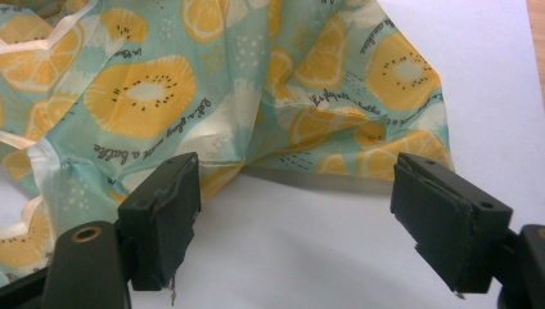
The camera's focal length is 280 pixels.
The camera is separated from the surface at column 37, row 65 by 14.8 centimetres.
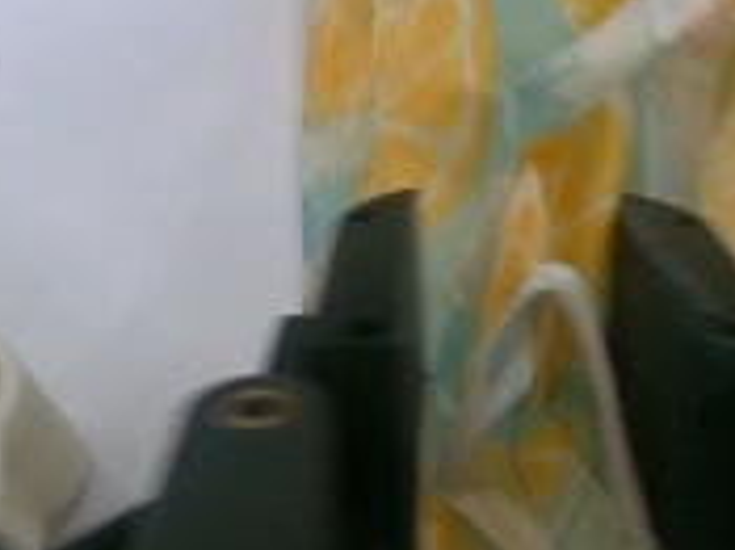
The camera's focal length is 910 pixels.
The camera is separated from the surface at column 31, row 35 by 19.5 centimetres.
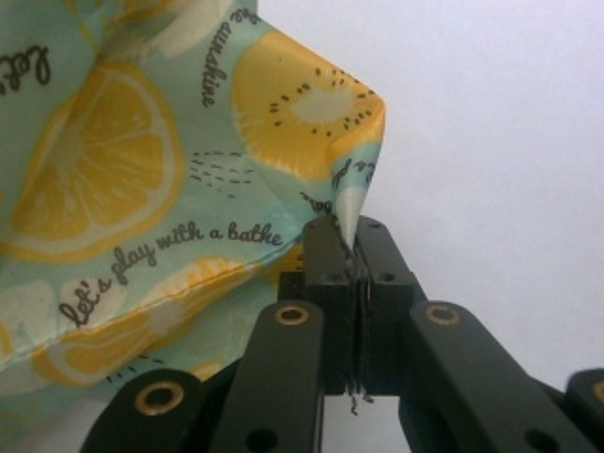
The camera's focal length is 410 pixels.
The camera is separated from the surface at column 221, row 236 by 9.5 centimetres.
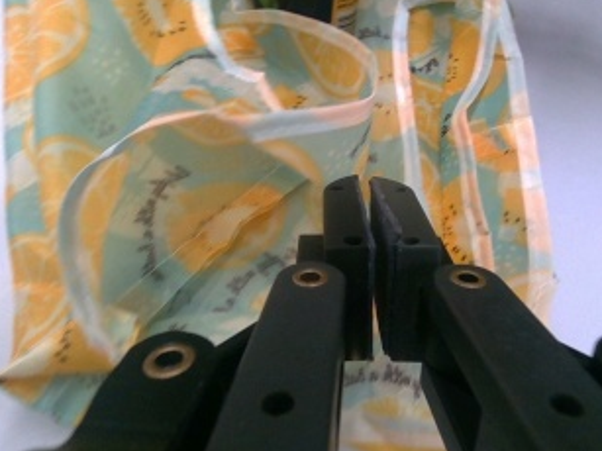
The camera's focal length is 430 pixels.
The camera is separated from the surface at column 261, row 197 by 15.8 centimetres.
